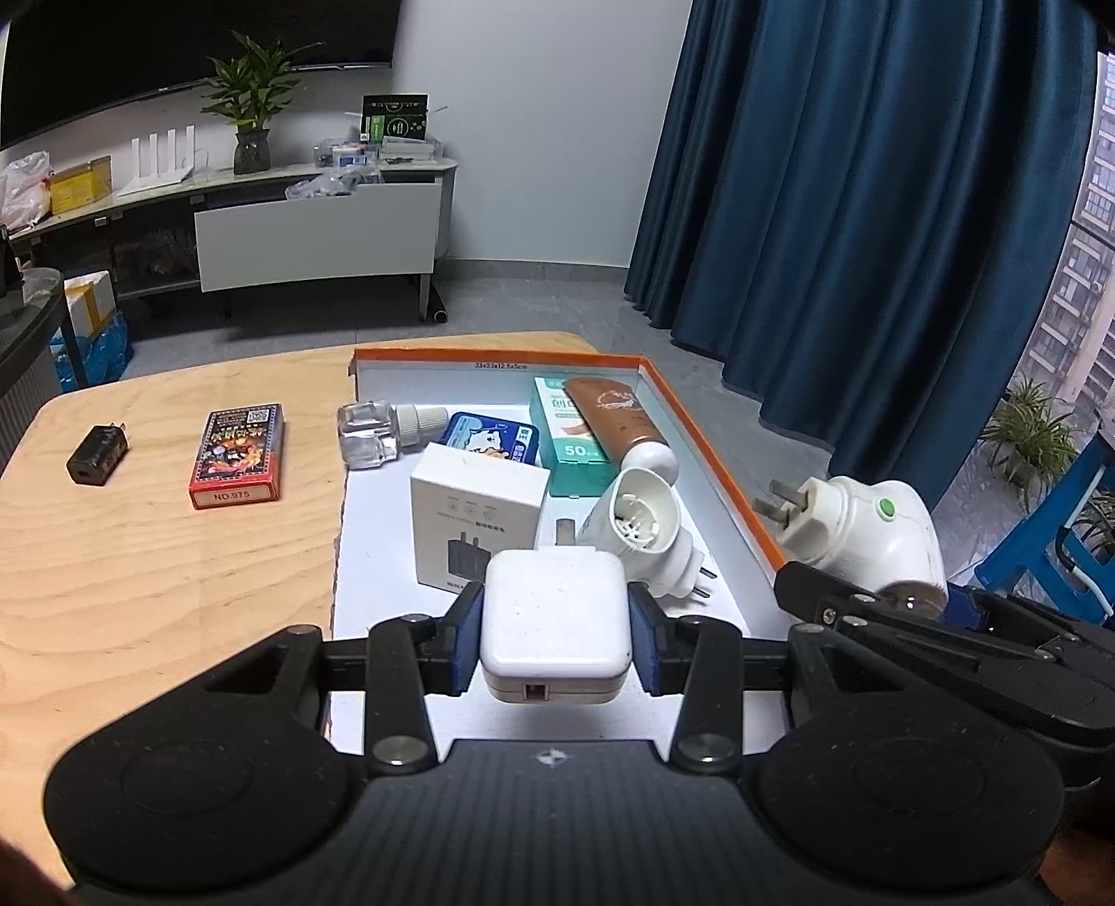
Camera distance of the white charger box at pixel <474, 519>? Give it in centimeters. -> 22.3 cm
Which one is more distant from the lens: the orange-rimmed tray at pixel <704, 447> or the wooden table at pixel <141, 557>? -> the orange-rimmed tray
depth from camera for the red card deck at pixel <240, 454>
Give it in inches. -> 11.5 in
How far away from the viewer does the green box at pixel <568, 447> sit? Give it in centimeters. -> 32.5 cm
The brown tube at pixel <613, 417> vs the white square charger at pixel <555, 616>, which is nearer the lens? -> the white square charger
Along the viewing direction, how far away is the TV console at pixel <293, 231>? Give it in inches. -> 39.4 in
